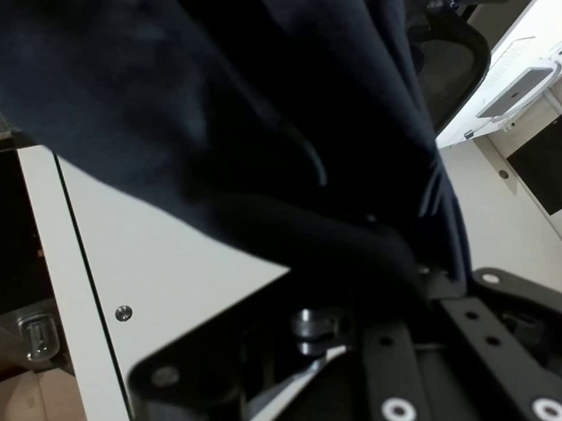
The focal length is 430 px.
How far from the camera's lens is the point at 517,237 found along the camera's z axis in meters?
2.357

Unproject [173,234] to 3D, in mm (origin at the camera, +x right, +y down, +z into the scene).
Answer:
(-458, 102, 1851)

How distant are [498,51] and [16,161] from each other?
2.022m

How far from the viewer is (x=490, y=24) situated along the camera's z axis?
1.620 metres

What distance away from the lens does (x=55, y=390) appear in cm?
278.2

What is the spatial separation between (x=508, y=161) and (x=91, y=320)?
7.921ft

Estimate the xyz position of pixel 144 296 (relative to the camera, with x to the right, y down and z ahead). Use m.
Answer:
(-0.530, 0.334, 1.689)

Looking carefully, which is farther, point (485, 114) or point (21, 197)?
point (485, 114)

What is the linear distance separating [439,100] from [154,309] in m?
1.281

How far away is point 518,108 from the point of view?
236.8 centimetres

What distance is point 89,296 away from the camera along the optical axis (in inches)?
64.07

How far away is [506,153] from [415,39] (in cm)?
154.2

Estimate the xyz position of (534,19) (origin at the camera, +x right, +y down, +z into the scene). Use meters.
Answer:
(0.959, -0.723, 1.593)

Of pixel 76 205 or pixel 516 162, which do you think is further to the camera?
pixel 516 162

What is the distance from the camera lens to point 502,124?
8.222 ft

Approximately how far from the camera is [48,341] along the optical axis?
5.532ft

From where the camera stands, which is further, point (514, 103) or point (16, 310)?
point (514, 103)

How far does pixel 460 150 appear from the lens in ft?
8.413

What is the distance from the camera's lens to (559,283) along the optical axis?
2272 millimetres

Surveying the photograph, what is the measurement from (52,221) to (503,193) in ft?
7.654

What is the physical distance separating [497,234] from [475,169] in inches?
16.48
